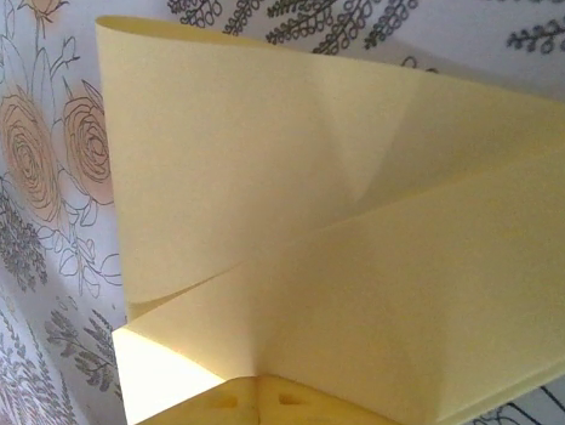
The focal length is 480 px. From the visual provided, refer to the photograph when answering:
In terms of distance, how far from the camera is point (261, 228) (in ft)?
0.253

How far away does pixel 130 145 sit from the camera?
3.61 inches

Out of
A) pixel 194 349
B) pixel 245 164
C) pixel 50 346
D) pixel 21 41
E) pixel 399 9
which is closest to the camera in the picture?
pixel 399 9

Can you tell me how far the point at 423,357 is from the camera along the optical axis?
0.065 meters

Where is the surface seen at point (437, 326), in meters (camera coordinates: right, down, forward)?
(0.020, 0.015, 0.063)

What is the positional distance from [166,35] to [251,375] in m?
0.063

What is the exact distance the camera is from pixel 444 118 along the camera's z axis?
55 millimetres

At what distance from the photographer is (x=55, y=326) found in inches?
6.51

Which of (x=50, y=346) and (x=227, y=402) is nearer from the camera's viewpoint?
(x=227, y=402)

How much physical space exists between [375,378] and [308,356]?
0.47 inches

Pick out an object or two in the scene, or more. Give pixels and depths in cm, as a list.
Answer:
- flowered table (7, 147): 14.5 cm
- sheet (347, 208): 6.6 cm

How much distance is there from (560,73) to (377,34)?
2.0 centimetres

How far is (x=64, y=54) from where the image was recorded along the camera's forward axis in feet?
0.347

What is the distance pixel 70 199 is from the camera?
12.6 centimetres

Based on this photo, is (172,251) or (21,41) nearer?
(172,251)

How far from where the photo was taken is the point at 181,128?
81mm

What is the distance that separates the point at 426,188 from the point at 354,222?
11 millimetres

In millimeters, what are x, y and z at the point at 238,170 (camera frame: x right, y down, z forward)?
(-7, -7, 76)
